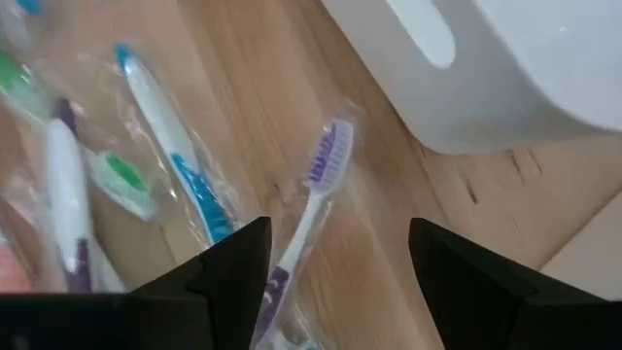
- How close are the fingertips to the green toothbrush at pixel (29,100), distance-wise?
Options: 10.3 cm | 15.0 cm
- 15.0 cm
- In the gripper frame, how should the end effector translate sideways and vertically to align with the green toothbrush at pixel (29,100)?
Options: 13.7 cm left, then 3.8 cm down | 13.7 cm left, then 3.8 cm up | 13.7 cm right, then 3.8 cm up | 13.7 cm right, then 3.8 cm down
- 13.7 cm left, then 3.8 cm up
